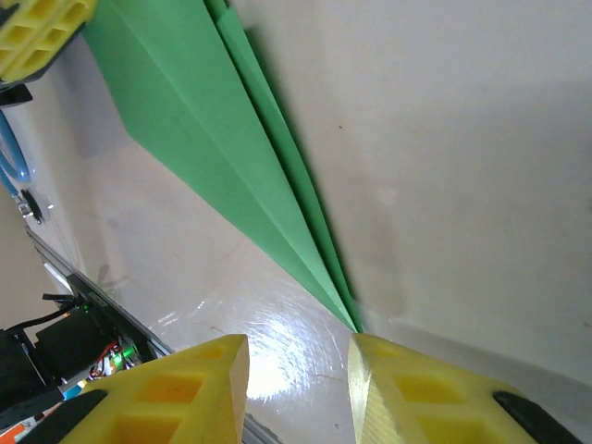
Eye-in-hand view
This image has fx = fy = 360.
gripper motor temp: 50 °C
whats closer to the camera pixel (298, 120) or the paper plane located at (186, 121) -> The nearer one is pixel (298, 120).
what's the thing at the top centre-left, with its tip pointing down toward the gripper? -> It's a folded paper plane.
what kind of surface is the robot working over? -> a shiny, pale tabletop
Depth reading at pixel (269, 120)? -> About 3.9 in.
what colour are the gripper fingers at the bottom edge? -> The gripper fingers are yellow.
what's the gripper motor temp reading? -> 50 °C
